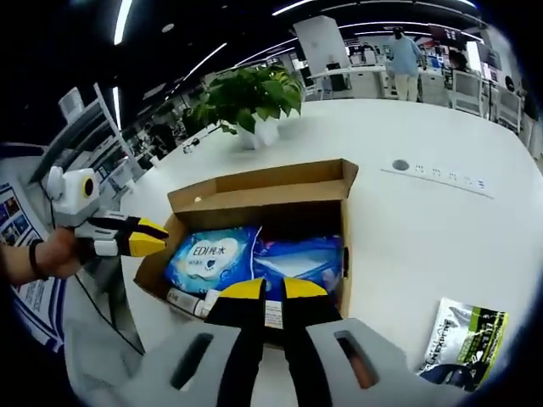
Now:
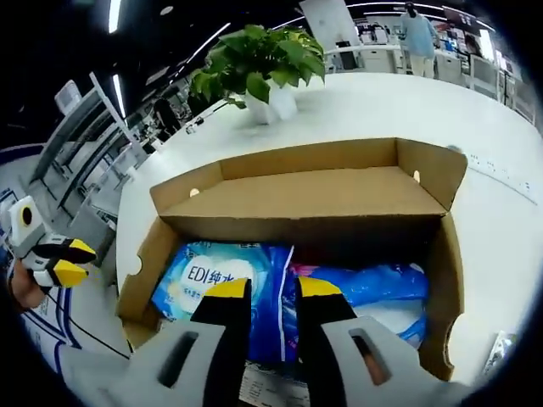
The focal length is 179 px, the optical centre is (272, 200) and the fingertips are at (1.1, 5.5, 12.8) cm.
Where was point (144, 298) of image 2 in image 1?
[157, 272]
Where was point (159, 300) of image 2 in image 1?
[170, 273]
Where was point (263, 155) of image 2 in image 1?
[248, 174]
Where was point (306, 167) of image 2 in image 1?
[277, 182]
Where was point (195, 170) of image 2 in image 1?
[198, 183]
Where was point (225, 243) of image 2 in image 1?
[219, 230]
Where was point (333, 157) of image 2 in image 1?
[296, 175]
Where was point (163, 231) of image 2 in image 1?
[175, 224]
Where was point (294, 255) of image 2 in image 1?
[262, 231]
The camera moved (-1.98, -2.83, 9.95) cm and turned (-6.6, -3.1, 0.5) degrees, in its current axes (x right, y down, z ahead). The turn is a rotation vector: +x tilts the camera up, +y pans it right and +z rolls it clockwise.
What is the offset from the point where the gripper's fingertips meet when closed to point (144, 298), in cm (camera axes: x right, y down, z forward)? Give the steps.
In image 1: (157, 272)
Lens distortion: too large to triangulate
Depth ≈ 15.7 cm
Right of the camera ≈ -16.0 cm
Down from the camera ≈ 12.3 cm
From the fingertips = (right, down, depth) - fingertips = (-16.0, 12.3, 15.7) - (1.1, 5.5, 12.8) = (-17.1, 6.8, 2.9) cm
Between the fingers? no
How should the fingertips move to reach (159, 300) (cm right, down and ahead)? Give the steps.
In image 1: (170, 273)
Lens distortion: too large to triangulate
Depth ≈ 15.3 cm
Right of the camera ≈ -13.0 cm
Down from the camera ≈ 11.6 cm
From the fingertips = (right, down, depth) - fingertips = (-13.0, 11.6, 15.3) - (1.1, 5.5, 12.8) = (-14.1, 6.1, 2.5) cm
Between the fingers? no
